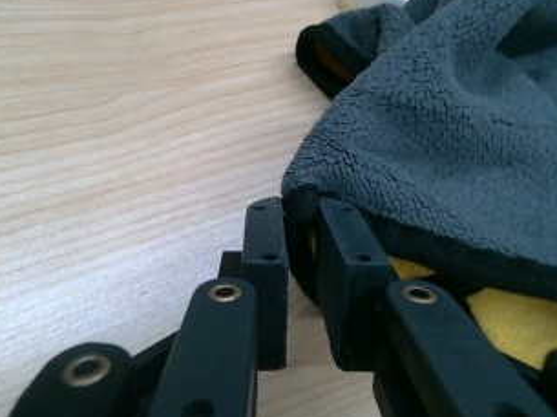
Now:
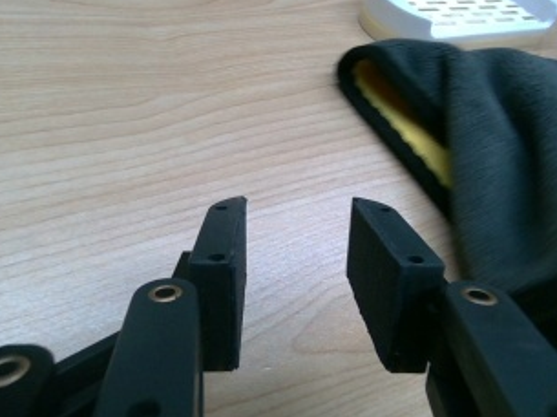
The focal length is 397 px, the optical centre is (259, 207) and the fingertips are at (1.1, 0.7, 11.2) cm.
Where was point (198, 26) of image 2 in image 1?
[166, 17]
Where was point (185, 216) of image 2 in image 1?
[148, 224]
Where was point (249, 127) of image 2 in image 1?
[218, 124]
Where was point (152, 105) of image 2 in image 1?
[115, 105]
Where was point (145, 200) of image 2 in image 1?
[106, 209]
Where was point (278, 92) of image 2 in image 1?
[250, 85]
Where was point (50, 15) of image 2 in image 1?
[5, 11]
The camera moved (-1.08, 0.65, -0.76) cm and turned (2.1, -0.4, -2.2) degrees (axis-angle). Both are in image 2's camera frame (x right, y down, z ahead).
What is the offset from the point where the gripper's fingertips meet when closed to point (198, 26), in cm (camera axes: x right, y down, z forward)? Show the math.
Match in image 1: (166, 17)
Lens distortion: small
Corrected for the turn = (166, 17) rotated by (-2.1, 0.4, 2.2) degrees = (177, 32)
Disparity in x = 177 - 198 = -21 px
Pixels from centre = 177 - 259 = -82 px
Depth = (focal length · move right - pixels from centre · move ahead) / disparity = (397 · (-1.08) - (-82) · (-0.76)) / (-21) = (-428.76 - 62.32) / (-21) = -491.08 / (-21) = 23.4 cm
Right of the camera ≈ -3.7 cm
Down from the camera ≈ -10.8 cm
From the fingertips = (right, down, depth) - fingertips = (-3.7, -10.8, 23.4) - (1.1, 0.7, 11.2) = (-4.8, -11.5, 12.2) cm
Is that point where the fingertips would close? no
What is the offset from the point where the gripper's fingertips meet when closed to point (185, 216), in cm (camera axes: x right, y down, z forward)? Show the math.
Match in image 1: (148, 224)
Lens distortion: small
Corrected for the turn = (148, 224) rotated by (-2.1, 0.4, 2.2) degrees = (150, 234)
Disparity in x = 150 - 185 = -35 px
Pixels from centre = 150 - 259 = -109 px
Depth = (focal length · move right - pixels from centre · move ahead) / disparity = (397 · (-1.08) - (-109) · (-0.76)) / (-35) = (-428.76 - 82.84) / (-35) = -511.6 / (-35) = 14.6 cm
Right of the camera = (x - centre x) · depth / focal length = (185 - 259) · 14.6 / 397 = -2.7 cm
Down from the camera = (y - centre y) · depth / focal length = (216 - 207) · 14.6 / 397 = 0.3 cm
From the fingertips = (right, down, depth) - fingertips = (-2.7, 0.3, 14.6) - (1.1, 0.7, 11.2) = (-3.8, -0.4, 3.4) cm
Is that point where the fingertips would close? no
